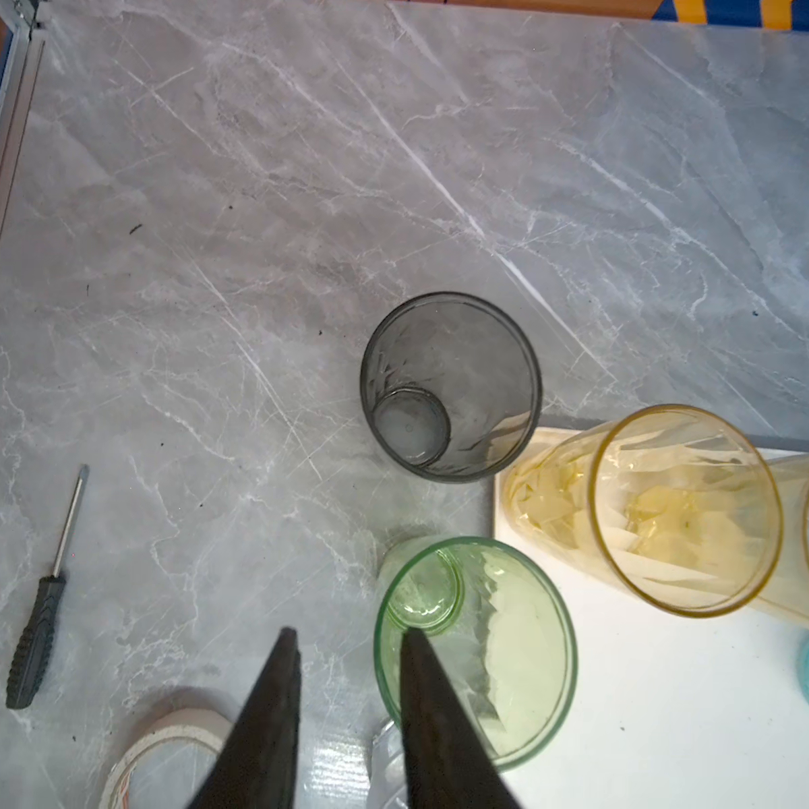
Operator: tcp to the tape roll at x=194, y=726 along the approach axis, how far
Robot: About 4.2 inches
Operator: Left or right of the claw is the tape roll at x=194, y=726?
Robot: Left
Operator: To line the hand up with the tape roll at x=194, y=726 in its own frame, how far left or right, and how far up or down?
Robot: 3.8 inches left and 8.3 inches down
